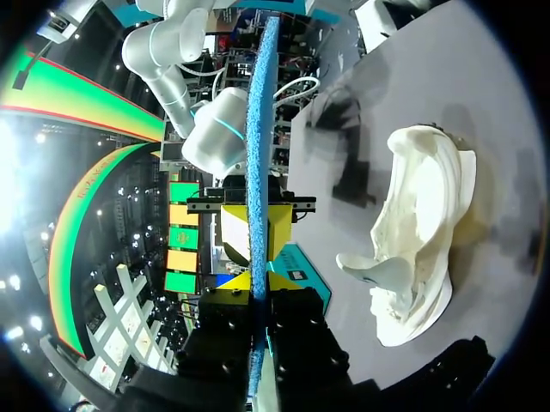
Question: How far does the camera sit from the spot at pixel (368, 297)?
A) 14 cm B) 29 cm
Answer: B) 29 cm

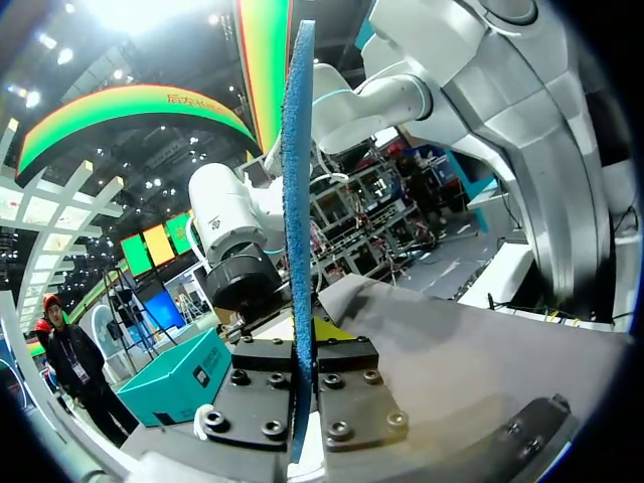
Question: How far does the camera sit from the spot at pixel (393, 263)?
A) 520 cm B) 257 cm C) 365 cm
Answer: B) 257 cm

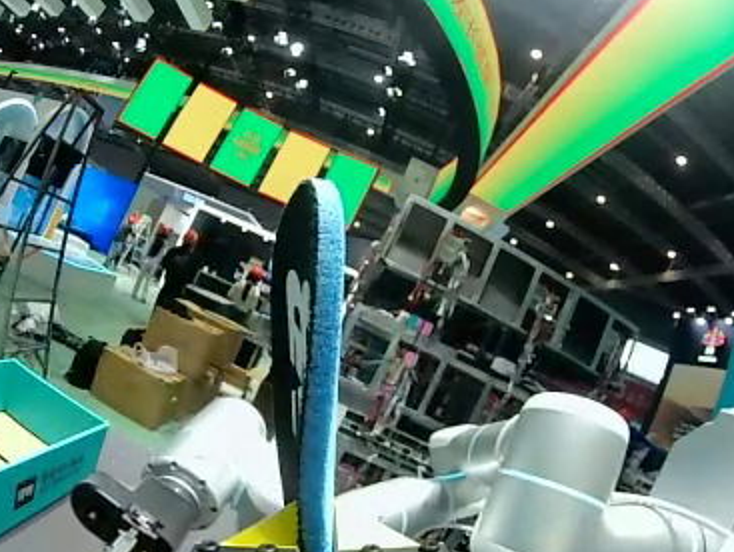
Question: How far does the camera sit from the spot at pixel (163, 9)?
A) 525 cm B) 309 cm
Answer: A) 525 cm

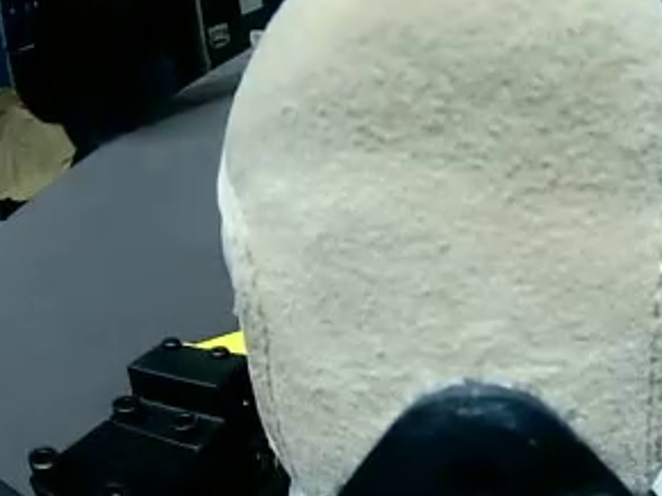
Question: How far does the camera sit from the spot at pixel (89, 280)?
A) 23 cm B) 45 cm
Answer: A) 23 cm

